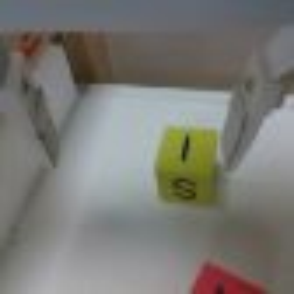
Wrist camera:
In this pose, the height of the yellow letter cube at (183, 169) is 36 mm.
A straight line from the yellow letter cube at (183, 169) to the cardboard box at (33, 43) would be 117 mm long.
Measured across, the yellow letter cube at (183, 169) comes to 32 mm.
